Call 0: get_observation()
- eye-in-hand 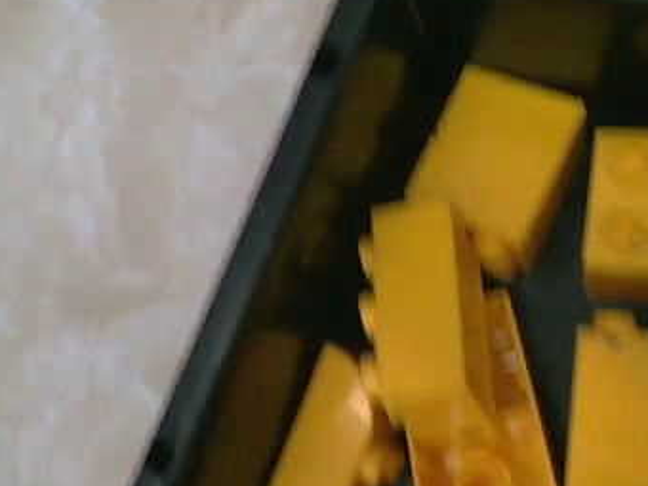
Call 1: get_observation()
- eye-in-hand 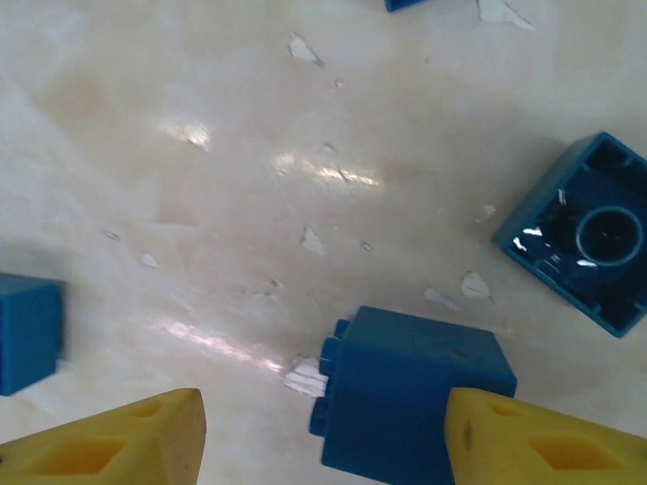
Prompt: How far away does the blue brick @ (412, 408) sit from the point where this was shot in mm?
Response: 96mm

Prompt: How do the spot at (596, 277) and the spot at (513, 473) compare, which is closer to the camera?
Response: The spot at (513, 473)

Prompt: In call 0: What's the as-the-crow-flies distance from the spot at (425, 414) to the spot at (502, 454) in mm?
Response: 22mm

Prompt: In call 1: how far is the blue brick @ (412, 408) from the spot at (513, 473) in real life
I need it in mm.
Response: 34mm

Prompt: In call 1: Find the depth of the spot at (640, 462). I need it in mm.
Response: 61mm

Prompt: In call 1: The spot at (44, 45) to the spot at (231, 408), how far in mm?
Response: 133mm

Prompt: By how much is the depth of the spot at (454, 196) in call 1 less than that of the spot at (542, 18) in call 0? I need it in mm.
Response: 44mm

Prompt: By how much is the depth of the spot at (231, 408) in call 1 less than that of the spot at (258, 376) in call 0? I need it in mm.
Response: 25mm

